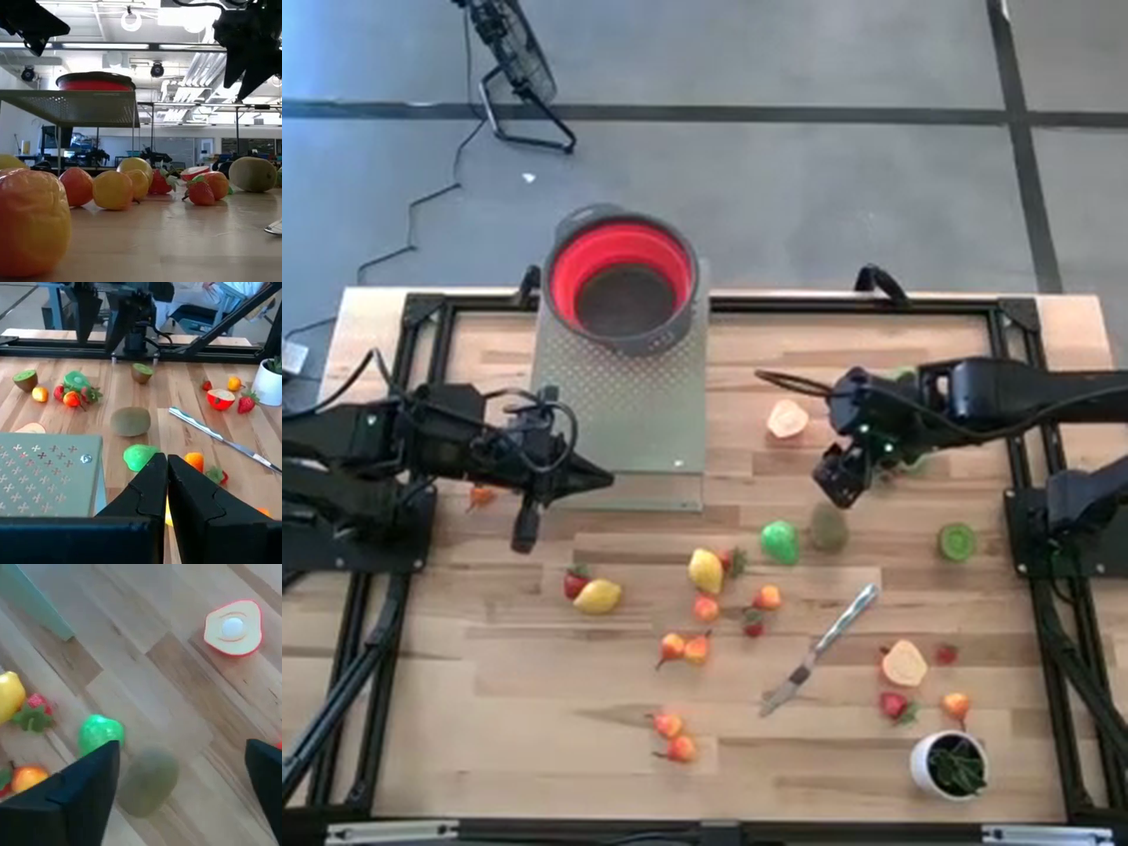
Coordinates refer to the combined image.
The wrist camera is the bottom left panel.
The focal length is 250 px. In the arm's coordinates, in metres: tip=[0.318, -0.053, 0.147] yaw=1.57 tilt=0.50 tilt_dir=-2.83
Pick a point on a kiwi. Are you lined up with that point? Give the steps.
Kiwi: pixel (148, 779)
Where the gripper would land: (198, 740)
Offset right in the picture ~ -0.044 m
Offset up in the picture ~ -0.035 m
Picture right, in the arm's axes = (cos(yaw), sin(yaw)) = (cos(1.57), sin(1.57)) = (0.001, 1.000)
Picture up, in the arm's axes = (-sin(yaw), cos(yaw)) = (-1.000, 0.001)
Move = offset right * picture right + offset up * picture up = -0.044 * (0.001, 1.000) + (-0.035) * (-1.000, 0.001) = (0.035, -0.044) m
Target = tip + move = (0.318, -0.053) + (0.035, -0.044) = (0.353, -0.097) m
Distance to move = sqrt(0.035**2 + (-0.044)**2) = 0.056 m
Lined up (within 0.02 m)? 0.056 >= 0.02, so no
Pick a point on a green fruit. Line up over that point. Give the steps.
Green fruit: pixel (98, 734)
Where the gripper would land: (198, 740)
Offset right in the picture ~ -0.100 m
Offset up in the picture ~ 0.005 m
Picture right, in the arm's axes = (cos(yaw), sin(yaw)) = (cos(1.57), sin(1.57)) = (0.001, 1.000)
Picture up, in the arm's axes = (-sin(yaw), cos(yaw)) = (-1.000, 0.001)
Move = offset right * picture right + offset up * picture up = -0.100 * (0.001, 1.000) + 0.005 * (-1.000, 0.001) = (-0.005, -0.100) m
Target = tip + move = (0.318, -0.053) + (-0.005, -0.100) = (0.313, -0.153) m
Distance to move = sqrt((-0.005)**2 + (-0.100)**2) = 0.100 m
Lined up to begin with (within 0.02 m)? 0.100 >= 0.02, so no
